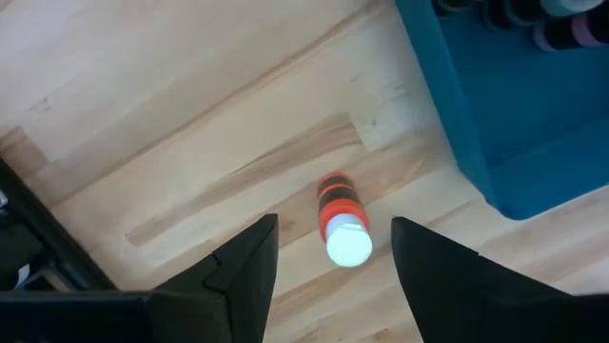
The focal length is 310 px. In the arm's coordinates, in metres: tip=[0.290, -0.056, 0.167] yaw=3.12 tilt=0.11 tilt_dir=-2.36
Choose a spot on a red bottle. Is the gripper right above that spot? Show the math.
Red bottle: at (339, 221)
Spot straight below the gripper: (304, 146)
Gap right in the image ≈ 0.015 m
Gap up in the image ≈ -0.031 m
Image right, in the arm's axes = (cos(yaw), sin(yaw)) = (cos(3.12), sin(3.12)) = (-1.000, 0.022)
Image up, in the arm's axes = (-sin(yaw), cos(yaw)) = (-0.022, -1.000)
Move = gap right × image right + gap up × image up = 0.015 × (-1.000, 0.022) + (-0.031) × (-0.022, -1.000) = (-0.014, 0.031) m
New position = tip + move = (0.290, -0.056) + (-0.014, 0.031) = (0.276, -0.025) m
Length of the move = √((-0.014)² + 0.031²) = 0.034 m
Lined up (within 0.02 m)? 0.034 ≥ 0.02, so no
